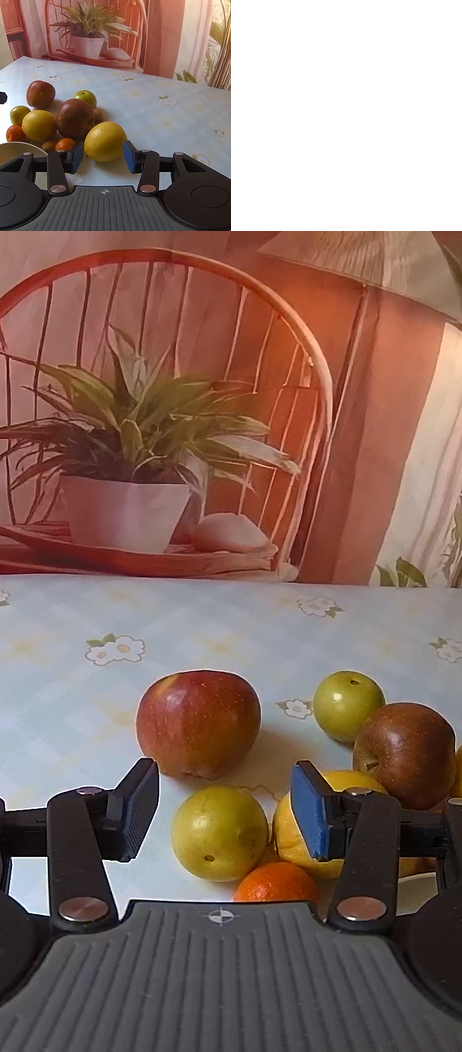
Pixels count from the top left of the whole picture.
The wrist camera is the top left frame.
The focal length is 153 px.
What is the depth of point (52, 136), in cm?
23.9
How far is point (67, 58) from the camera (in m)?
0.615
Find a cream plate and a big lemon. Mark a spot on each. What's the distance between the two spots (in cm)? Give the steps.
Cream plate: at (8, 149), depth ~ 21.1 cm
Big lemon: at (105, 141), depth ~ 19.4 cm
Offset across the image ~ 16.2 cm
Depth offset = 21.1 - 19.4 = 1.7 cm
Straight-line distance = sqrt(offset across the image**2 + depth offset**2) = sqrt(16.2**2 + 1.7**2) = 16.3 cm
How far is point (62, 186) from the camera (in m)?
0.059
